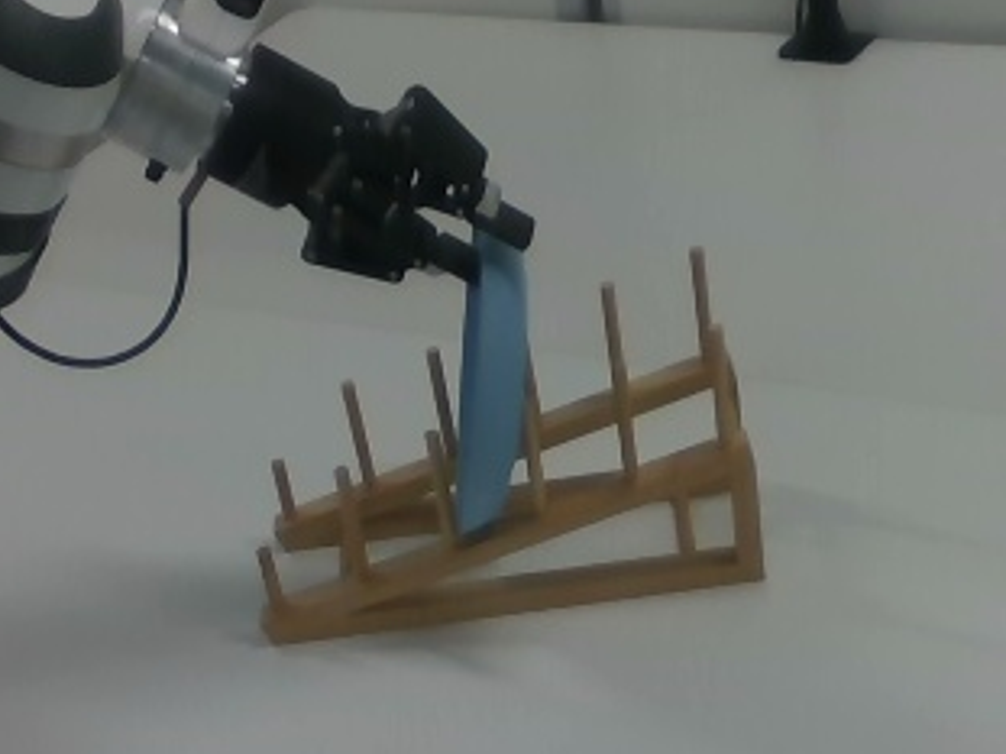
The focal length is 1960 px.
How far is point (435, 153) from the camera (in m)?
1.02
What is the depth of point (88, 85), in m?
0.90
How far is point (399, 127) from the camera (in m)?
1.01
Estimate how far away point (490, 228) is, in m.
1.06
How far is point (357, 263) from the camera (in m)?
1.10
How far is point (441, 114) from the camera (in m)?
1.03
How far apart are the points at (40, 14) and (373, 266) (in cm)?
26.9
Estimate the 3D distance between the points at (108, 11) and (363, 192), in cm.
17.5
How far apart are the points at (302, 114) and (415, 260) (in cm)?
11.5
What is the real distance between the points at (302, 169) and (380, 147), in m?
0.04
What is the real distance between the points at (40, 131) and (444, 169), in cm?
22.1
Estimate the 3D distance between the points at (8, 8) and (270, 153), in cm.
17.0
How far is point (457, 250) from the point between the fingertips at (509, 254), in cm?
3.0
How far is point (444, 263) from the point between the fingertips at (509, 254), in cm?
3.6
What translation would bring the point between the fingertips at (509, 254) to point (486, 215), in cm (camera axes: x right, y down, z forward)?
-1.2, -1.8, -3.2
